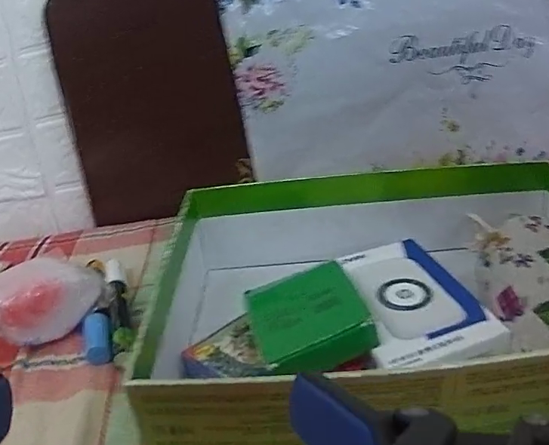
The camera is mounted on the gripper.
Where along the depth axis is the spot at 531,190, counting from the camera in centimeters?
39.7
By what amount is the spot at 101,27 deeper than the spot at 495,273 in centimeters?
17.3
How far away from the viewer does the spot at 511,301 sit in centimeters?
29.5
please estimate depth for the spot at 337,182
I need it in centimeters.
40.1
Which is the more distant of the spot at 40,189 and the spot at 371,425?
spot at 40,189
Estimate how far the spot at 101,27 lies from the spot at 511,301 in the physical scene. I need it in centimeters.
41.8
